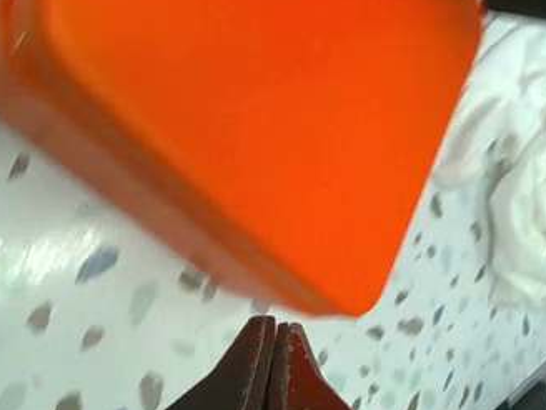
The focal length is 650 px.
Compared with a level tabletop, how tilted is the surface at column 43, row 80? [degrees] ~81 deg
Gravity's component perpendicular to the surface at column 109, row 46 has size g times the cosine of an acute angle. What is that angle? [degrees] ~4 deg
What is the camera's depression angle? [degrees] ~46 deg
